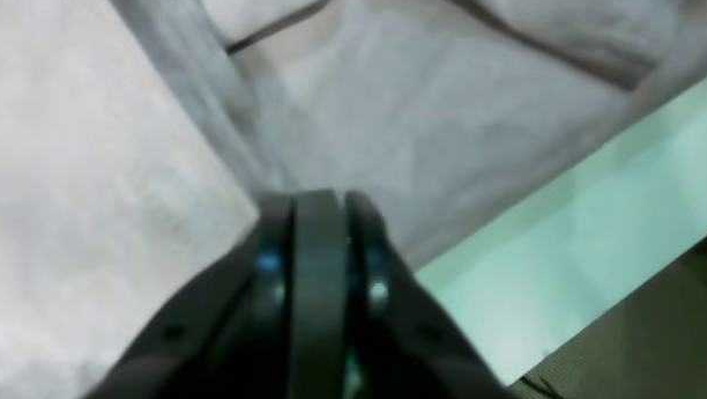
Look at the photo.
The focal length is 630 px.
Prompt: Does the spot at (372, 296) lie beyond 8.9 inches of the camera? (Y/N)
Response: N

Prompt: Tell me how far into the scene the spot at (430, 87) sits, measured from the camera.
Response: 7.0 inches

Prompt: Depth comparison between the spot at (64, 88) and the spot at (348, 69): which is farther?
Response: the spot at (348, 69)

